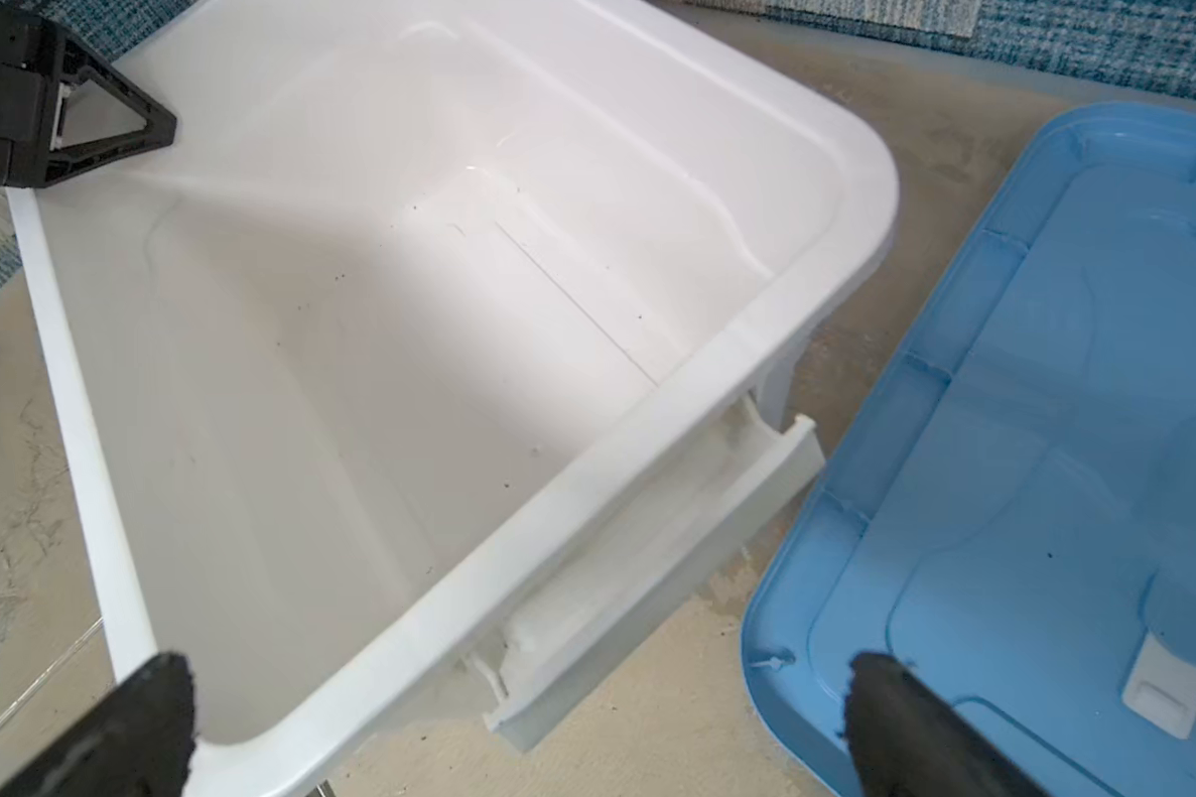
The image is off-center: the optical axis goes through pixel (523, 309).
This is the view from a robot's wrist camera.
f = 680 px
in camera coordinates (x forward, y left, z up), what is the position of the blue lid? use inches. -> (10.7, -9.3, -2.3)
